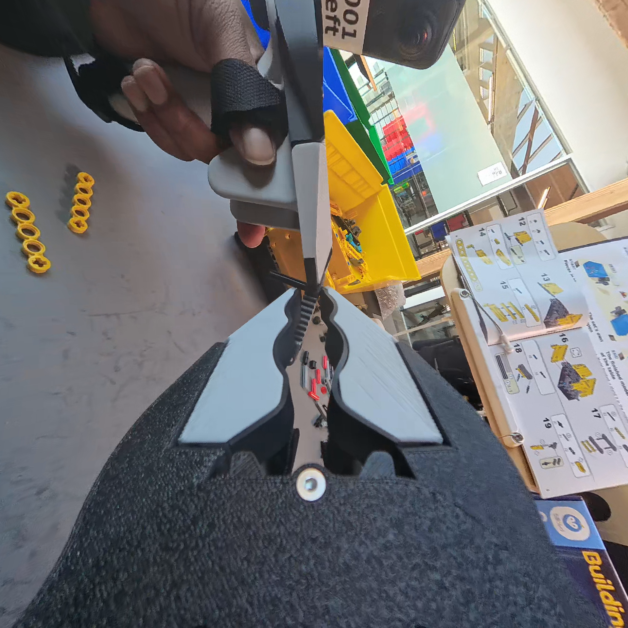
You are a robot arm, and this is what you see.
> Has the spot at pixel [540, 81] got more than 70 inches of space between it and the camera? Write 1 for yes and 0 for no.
1
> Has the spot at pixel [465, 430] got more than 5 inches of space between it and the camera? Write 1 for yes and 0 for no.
0
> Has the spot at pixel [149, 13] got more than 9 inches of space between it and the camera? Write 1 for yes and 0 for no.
0
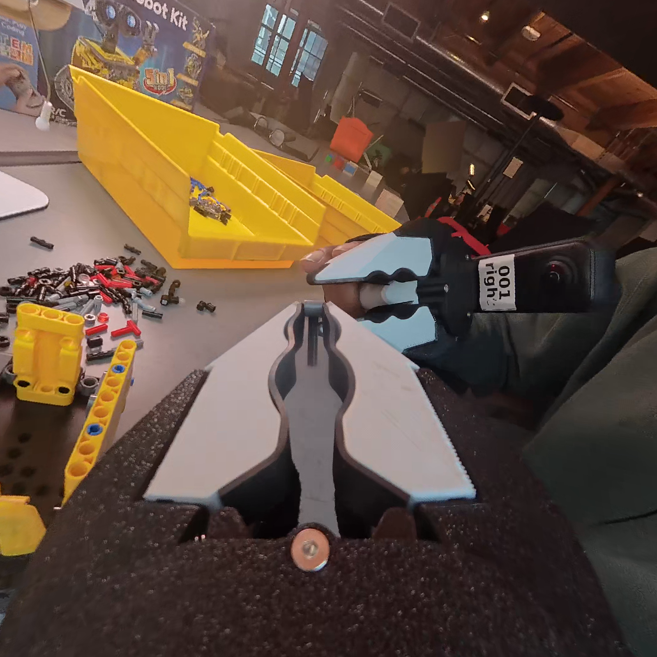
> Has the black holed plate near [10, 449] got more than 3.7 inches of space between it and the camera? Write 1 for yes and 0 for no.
1
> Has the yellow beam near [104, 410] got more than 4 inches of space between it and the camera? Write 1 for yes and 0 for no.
1
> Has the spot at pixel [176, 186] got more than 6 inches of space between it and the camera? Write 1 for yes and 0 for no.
1
